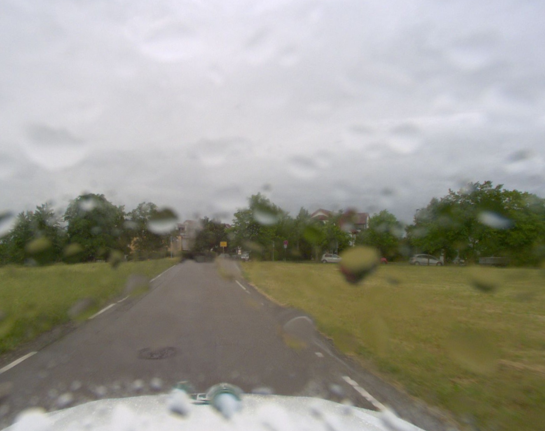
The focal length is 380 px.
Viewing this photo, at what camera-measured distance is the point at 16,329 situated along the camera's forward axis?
6.28m

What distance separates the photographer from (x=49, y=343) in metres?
6.13

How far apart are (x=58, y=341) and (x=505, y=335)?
7.64m

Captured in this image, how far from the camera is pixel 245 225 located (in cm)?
5402

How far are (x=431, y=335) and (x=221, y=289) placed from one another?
9412 mm

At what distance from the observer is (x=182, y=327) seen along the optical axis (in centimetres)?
746

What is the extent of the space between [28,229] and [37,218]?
1.92 meters

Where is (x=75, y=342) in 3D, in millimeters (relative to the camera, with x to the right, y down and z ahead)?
(-3509, 2208, 6038)

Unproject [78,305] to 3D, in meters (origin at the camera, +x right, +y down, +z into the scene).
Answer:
(-5.49, 2.50, 9.69)

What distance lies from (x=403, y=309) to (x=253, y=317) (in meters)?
3.52

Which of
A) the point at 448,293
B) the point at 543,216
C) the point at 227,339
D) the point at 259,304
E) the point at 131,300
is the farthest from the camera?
the point at 543,216

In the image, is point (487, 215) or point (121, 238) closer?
point (487, 215)

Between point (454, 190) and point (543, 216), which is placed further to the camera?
point (454, 190)

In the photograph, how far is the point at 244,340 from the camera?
6289 millimetres

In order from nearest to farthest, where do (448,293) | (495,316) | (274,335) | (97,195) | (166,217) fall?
1. (274,335)
2. (495,316)
3. (448,293)
4. (97,195)
5. (166,217)

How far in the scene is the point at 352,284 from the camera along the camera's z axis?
1650 cm

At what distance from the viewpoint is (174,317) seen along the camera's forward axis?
8.48 metres

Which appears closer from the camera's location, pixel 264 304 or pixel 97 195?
pixel 264 304

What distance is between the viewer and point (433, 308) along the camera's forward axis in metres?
9.31

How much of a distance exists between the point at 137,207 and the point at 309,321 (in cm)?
5442

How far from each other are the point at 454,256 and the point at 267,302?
6300cm

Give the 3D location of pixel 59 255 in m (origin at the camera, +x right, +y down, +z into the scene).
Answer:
(-30.40, 5.49, 48.93)

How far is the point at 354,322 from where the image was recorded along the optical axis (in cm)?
798
